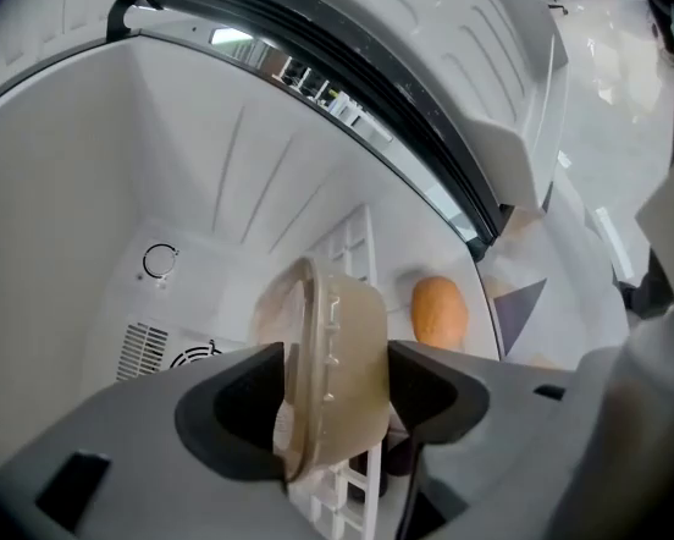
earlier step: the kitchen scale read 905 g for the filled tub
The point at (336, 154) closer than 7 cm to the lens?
no

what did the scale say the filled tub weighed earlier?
it read 905 g.

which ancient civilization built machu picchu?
the inca built machu picchu.

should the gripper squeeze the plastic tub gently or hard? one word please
gently

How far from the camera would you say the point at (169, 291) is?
17.1 cm

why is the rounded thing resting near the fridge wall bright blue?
it isn't blue, it's orange.

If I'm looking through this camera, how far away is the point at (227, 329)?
19.8 cm

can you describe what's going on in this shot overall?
a gripper with dark finger pads is holding a pale lidded plastic tub inside what looks like an open fridge. there's a white rack and a rounded item nearby, and the door is open to a bright room.

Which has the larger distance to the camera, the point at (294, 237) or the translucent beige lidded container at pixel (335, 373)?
the point at (294, 237)

